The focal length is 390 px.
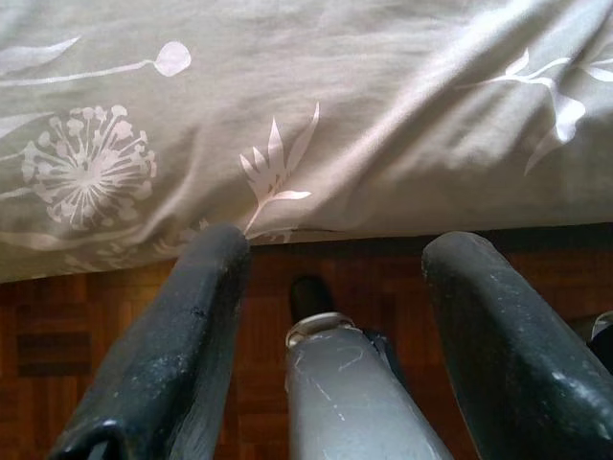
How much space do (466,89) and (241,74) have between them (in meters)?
0.14

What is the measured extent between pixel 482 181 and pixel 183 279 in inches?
9.05

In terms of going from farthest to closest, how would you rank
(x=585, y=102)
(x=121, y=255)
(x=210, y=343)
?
1. (x=121, y=255)
2. (x=585, y=102)
3. (x=210, y=343)

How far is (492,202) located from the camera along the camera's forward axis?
0.27 metres

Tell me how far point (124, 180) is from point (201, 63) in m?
0.09

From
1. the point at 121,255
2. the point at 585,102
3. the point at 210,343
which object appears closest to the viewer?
the point at 210,343

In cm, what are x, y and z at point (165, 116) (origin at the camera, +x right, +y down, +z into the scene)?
(-8.6, -7.0, 23.9)

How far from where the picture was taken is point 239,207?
26.3 cm

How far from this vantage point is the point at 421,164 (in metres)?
0.24

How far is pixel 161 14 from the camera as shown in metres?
0.24

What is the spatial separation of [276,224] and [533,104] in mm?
178

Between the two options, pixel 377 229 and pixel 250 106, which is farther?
pixel 377 229

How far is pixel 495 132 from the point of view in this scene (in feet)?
0.77

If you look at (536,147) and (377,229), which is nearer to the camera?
(536,147)

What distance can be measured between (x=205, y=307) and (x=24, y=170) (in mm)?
249

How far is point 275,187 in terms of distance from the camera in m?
0.26

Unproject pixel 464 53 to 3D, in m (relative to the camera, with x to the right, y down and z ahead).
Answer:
(0.096, -0.106, 0.230)

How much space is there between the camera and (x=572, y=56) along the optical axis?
8.99 inches

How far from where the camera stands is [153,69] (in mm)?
237

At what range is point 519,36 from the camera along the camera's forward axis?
0.754 ft

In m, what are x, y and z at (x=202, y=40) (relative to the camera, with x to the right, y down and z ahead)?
(-0.062, -0.115, 0.236)

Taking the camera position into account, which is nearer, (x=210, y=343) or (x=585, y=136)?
(x=210, y=343)

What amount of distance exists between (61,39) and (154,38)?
0.06 meters
